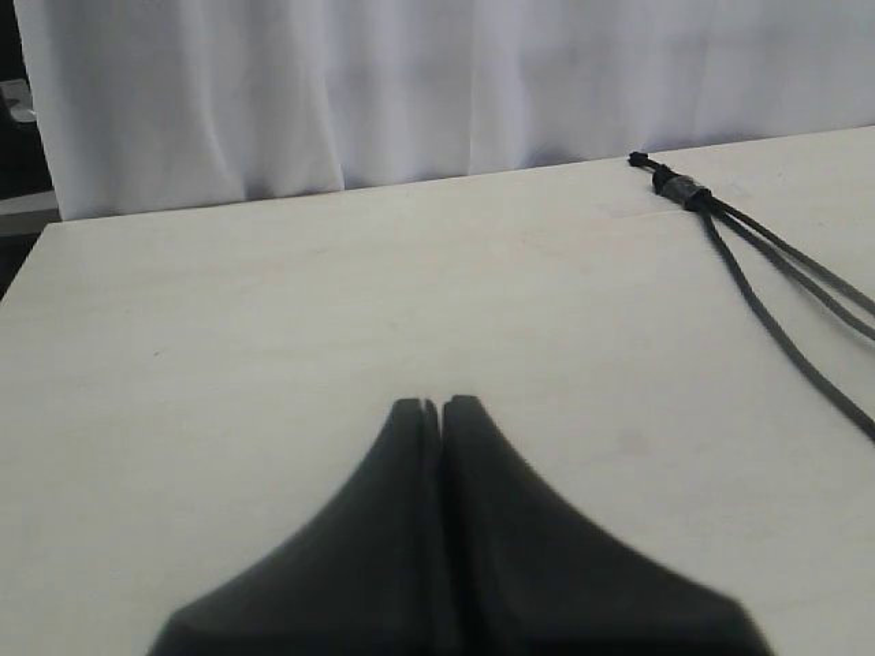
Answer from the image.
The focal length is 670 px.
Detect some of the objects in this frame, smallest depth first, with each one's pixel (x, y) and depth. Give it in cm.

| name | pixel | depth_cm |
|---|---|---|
| white curtain | [142, 105] | 59.3 |
| black cable | [692, 196] | 60.1 |

